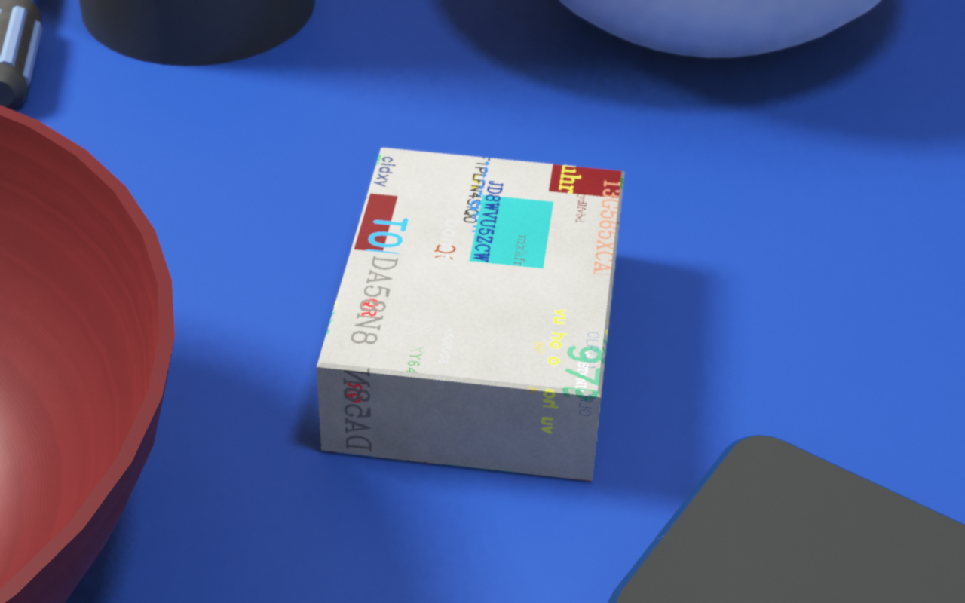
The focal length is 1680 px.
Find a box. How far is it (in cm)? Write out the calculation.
Location: (474, 315)
Edges: (337, 297), (608, 326)
Apparent size = √((608 − 337)² + (326 − 297)²) = 273 px
Physical size ≈ 6.4 cm
Depth = focal length × physical size / apparent size = 1680 × 6.4 / 273 = 39.4 cm
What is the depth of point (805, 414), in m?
0.412
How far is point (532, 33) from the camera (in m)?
0.539
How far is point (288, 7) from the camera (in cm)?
52.5
